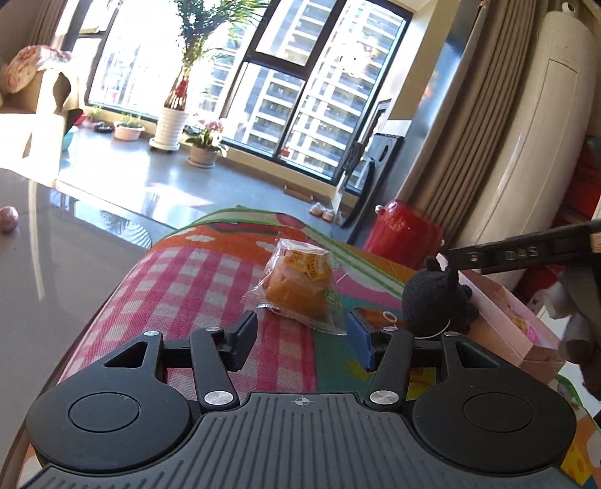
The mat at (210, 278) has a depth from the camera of 23 cm.
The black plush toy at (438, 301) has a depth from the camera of 25 cm.
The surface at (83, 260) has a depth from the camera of 32 cm.
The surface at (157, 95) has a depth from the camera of 241 cm.
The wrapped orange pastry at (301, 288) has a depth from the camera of 22 cm.
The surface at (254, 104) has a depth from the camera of 251 cm.
